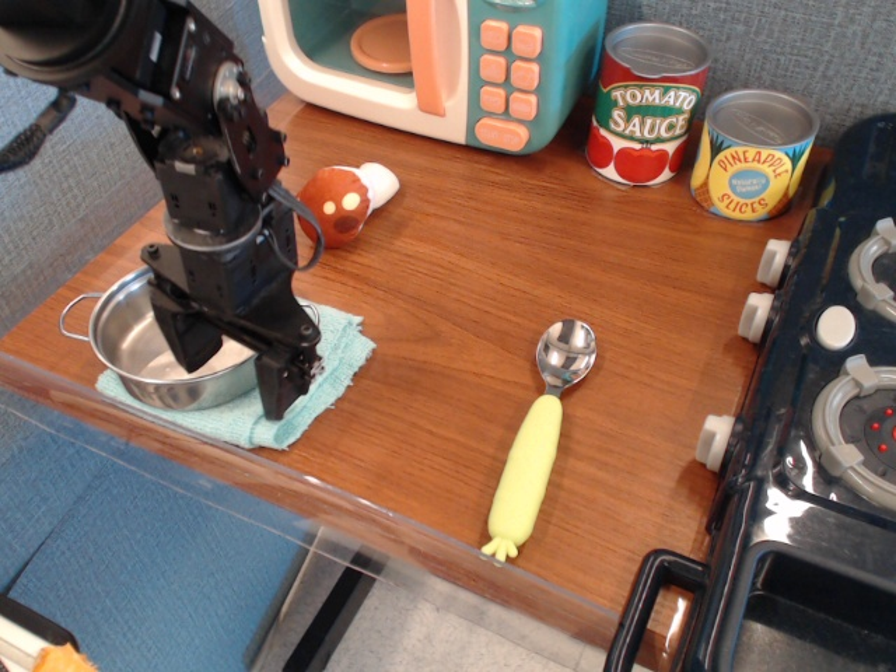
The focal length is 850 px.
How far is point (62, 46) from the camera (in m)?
0.221
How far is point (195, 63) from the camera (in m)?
0.278
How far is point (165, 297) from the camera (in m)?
0.404
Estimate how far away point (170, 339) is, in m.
0.423
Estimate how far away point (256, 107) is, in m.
0.322
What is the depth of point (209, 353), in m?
0.446
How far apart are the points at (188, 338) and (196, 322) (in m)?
0.009
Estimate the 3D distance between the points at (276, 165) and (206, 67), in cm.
7.2
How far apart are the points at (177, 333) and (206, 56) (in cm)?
16.8
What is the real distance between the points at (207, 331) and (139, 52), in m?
0.200
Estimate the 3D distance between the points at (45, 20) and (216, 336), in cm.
24.8
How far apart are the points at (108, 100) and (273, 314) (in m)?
0.127
